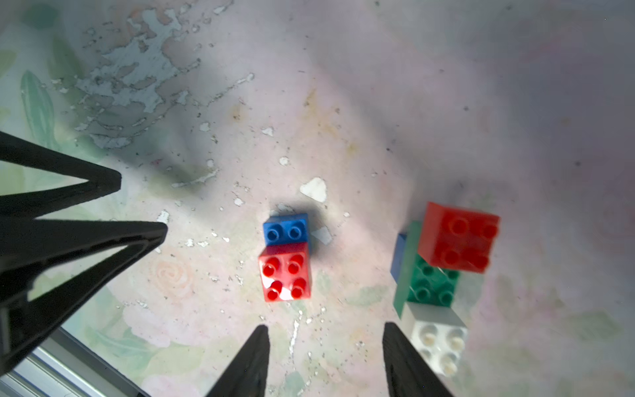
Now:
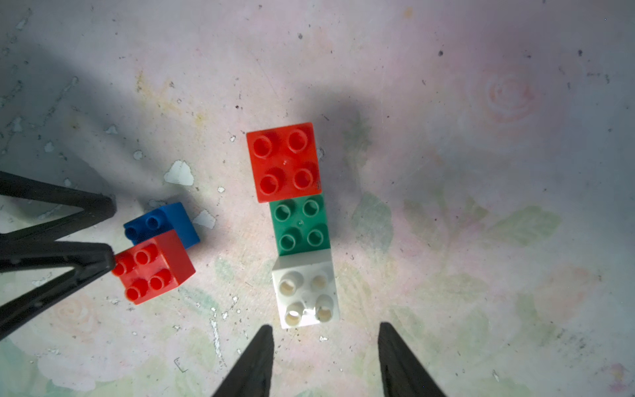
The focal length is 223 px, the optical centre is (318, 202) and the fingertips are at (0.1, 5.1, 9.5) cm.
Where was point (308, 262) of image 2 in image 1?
[445, 321]
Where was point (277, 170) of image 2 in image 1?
[463, 248]
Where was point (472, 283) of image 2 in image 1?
[527, 358]
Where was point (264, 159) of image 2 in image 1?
[457, 236]
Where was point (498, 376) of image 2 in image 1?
out of view
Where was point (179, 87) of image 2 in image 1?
[343, 115]
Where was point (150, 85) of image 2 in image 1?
[318, 104]
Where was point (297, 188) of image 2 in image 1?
[472, 267]
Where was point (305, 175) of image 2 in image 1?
[484, 259]
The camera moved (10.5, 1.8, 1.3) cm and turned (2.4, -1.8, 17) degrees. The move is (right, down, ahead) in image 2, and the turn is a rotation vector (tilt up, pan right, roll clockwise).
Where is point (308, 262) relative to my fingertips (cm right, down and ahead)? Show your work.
Match in image 1: (445, 321)
Lens distortion: small
Without the rotation = (445, 321) rotated by (-2.4, 1.8, -17) degrees = (489, 290)
Shift in x = 489 - 308 = 181 px
Pixels from centre = 489 - 318 = 171 px
Depth = (focal length * move right - pixels from centre * move ahead) / shift = (223 * 10.5 - 171 * 1.3) / 181 = (2341.5 - 222.3) / 181 = 2119.2 / 181 = 11.7 cm
Right of the camera: about -0.6 cm
Down from the camera: about 2.9 cm
Offset = (right, down, depth) - fingertips = (-0.6, 2.9, 11.7) - (0.1, 5.1, 9.5) = (-0.7, -2.2, 2.2) cm
Between the fingers? no
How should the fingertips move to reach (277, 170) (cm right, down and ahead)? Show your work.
Match in image 1: (463, 248)
Lens distortion: small
Without the rotation = (463, 248) rotated by (-2.4, 1.8, -17) degrees = (483, 212)
Shift in x = 483 - 277 = 206 px
Pixels from centre = 483 - 318 = 165 px
Depth = (focal length * move right - pixels from centre * move ahead) / shift = (223 * 10.5 - 165 * 1.3) / 206 = (2341.5 - 214.5) / 206 = 2127 / 206 = 10.3 cm
Right of the camera = (x - centre x) * depth / focal length = (277 - 318) * 10.3 / 223 = -1.9 cm
Down from the camera = (y - centre y) * depth / focal length = (170 - 202) * 10.3 / 223 = -1.5 cm
Offset = (right, down, depth) - fingertips = (-1.9, -1.5, 10.3) - (0.1, 5.1, 9.5) = (-2.0, -6.6, 0.8) cm
Between the fingers? no
